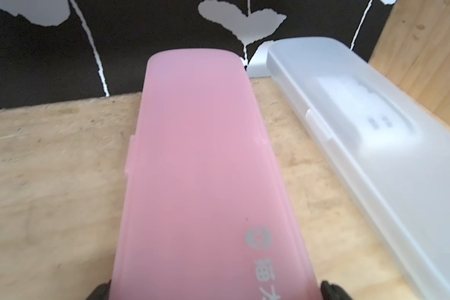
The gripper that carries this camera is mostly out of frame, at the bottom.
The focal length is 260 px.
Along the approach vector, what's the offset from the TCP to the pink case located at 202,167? approx. 0.046 metres
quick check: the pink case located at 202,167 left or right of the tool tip left
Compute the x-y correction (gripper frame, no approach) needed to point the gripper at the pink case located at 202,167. left 0.011 metres / up 0.026 metres
